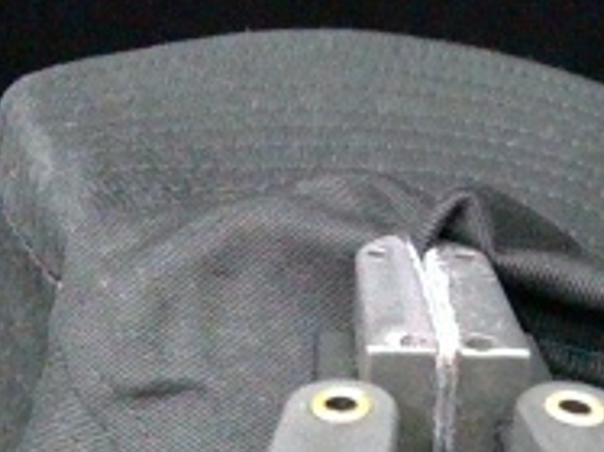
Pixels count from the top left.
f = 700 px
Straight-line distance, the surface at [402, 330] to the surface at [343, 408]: 1.4 cm.
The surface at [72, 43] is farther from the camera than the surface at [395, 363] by 95.7 cm.
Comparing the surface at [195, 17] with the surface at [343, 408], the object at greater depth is the surface at [195, 17].
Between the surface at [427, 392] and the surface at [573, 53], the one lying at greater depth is the surface at [573, 53].
